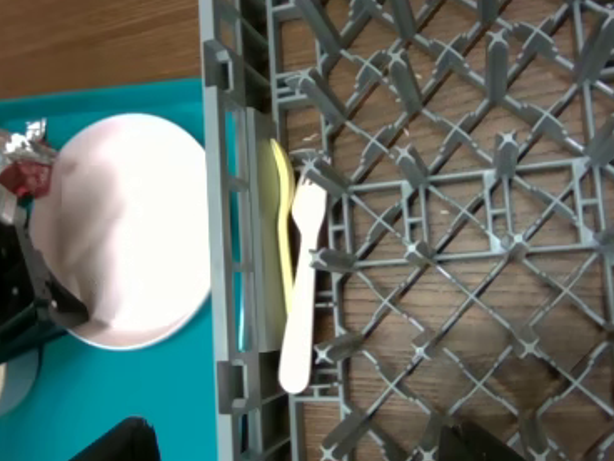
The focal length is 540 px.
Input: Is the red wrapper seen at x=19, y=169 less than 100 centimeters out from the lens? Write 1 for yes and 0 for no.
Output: 1
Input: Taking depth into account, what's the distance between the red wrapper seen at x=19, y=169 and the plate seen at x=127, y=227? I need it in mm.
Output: ~101 millimeters
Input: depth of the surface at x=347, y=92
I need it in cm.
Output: ~39.6 centimeters
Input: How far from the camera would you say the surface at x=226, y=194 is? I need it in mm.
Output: ~316 millimeters
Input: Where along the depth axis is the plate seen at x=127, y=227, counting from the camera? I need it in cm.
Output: ~44.3 centimeters
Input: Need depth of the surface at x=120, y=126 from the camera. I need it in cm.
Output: ~45.2 centimeters
